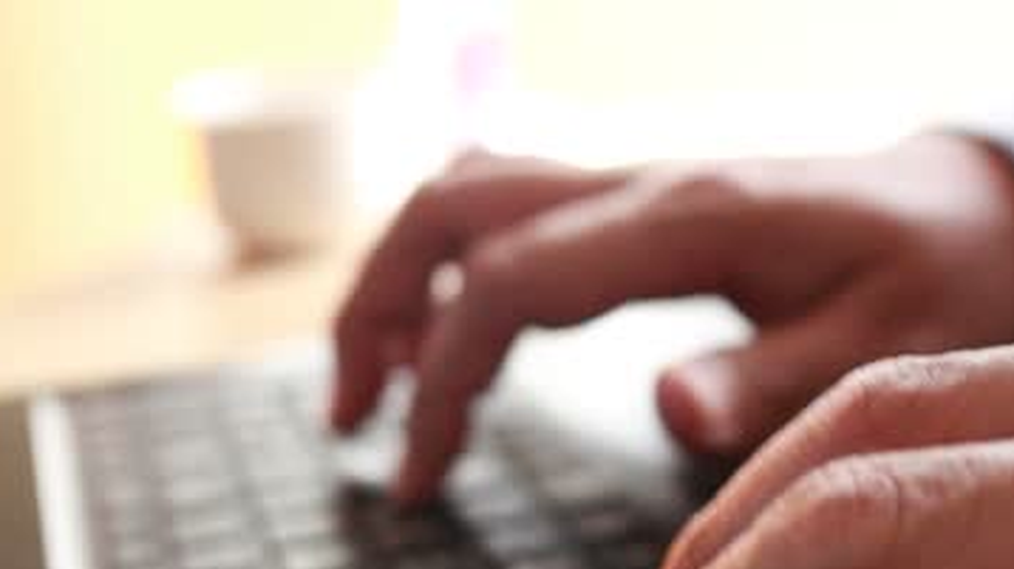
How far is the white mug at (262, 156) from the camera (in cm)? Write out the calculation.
Endpoints: (260, 73), (260, 262)
Real size ≈ 4.4 cm
Size in the image = 262 − 73 = 189 px
Focal length ≈ 2890 px
Depth = focal length × real size ÷ size in the image = 2890 × 4.4 ÷ 189 = 67.3 cm
